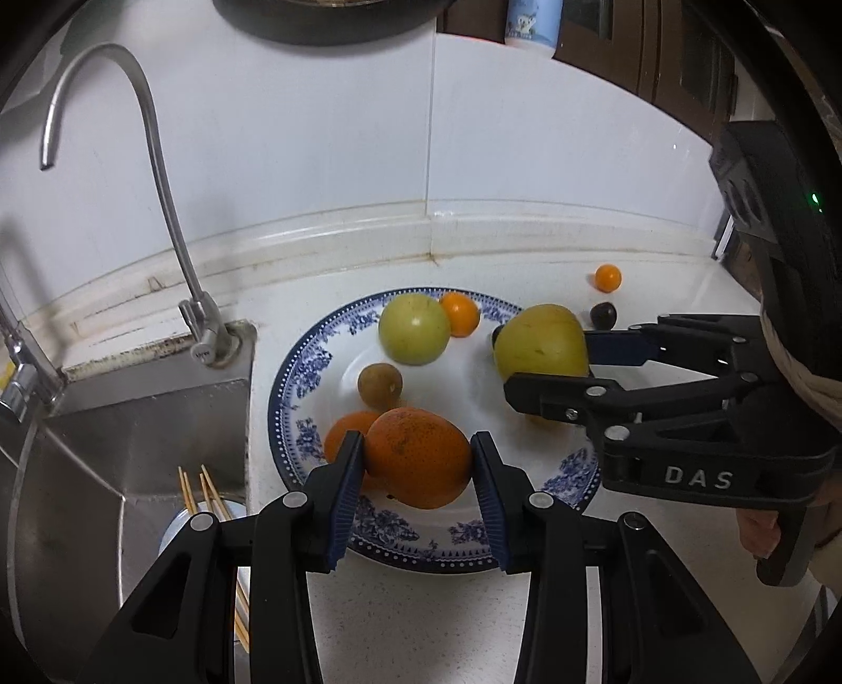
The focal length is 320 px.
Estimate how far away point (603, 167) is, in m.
0.319
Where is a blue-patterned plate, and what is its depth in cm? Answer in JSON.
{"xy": [314, 390], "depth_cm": 20.0}
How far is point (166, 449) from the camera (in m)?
0.258
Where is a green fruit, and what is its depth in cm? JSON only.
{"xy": [413, 329], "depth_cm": 20.5}
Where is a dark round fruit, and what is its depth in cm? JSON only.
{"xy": [603, 314], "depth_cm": 25.5}
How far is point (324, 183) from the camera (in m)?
0.267
